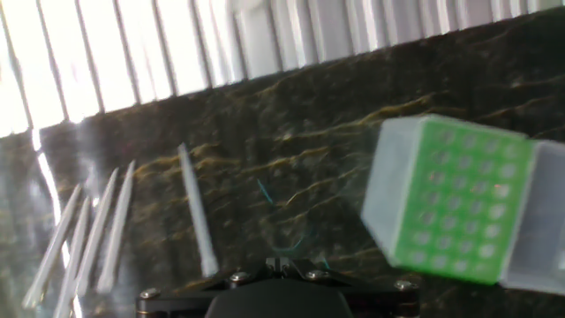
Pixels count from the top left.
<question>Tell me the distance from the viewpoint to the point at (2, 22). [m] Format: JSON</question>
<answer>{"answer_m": 0.419}</answer>
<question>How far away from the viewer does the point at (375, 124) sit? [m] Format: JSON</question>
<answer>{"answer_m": 0.442}</answer>
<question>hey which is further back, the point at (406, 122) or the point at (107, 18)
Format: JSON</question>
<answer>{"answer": "point at (107, 18)"}</answer>
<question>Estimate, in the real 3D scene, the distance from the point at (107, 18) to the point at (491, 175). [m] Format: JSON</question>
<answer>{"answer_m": 0.399}</answer>
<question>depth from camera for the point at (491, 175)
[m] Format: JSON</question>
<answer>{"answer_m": 0.313}</answer>
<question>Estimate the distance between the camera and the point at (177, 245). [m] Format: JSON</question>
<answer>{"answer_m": 0.449}</answer>
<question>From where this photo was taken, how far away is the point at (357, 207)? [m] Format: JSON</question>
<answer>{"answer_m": 0.451}</answer>
